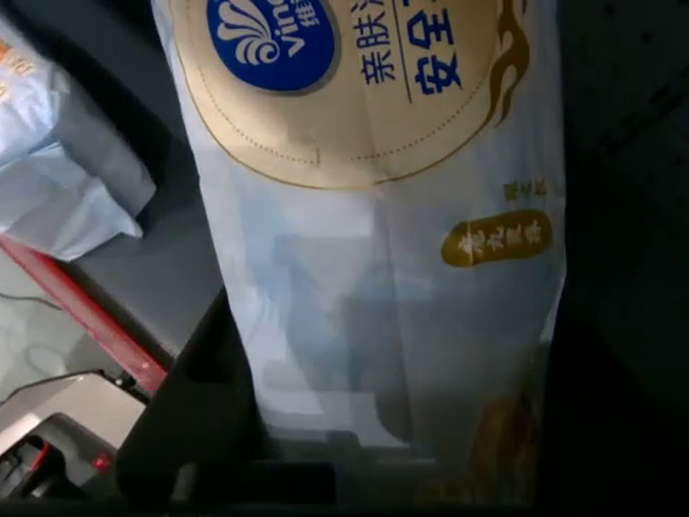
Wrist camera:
The image puts the point at (362, 190) at a depth of 7 cm.
The image puts the point at (39, 440) at a depth of 89 cm.
The image puts the point at (154, 164) at a depth of 30 cm.
The image puts the point at (29, 177) at a depth of 20 cm.
The image puts the point at (96, 92) at a depth of 31 cm.
